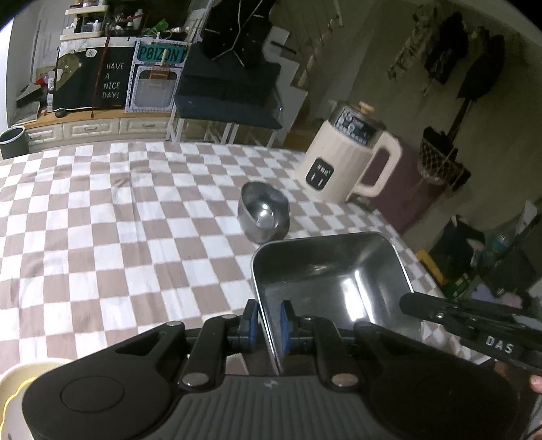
- Less than 3 metres from the camera: is that where the spot at pixel column 414, row 146 is? True or false?
= true
- How much farther from the viewer is the spot at pixel column 320, row 72 than the spot at pixel column 373, row 360, in meters? Number only.
= 2.01
- Depth of the spot at pixel column 339, row 111 from the viewer, in meters? Number only.
= 0.46
- Given 1 metre, is the spot at pixel column 321, row 64 nearer the camera than that? True or false?
= false
- How far does the spot at pixel column 144, row 63 lie from the point of view of this shot, in meters? Number only.
= 1.29
- How far is the spot at pixel column 230, row 91 from me, looking through this camera, in meters? Number only.
= 1.74
- Please determine how far apart the spot at pixel column 320, row 72 and the spot at pixel column 321, row 64 are. Give it in meters. Number only.
= 0.10
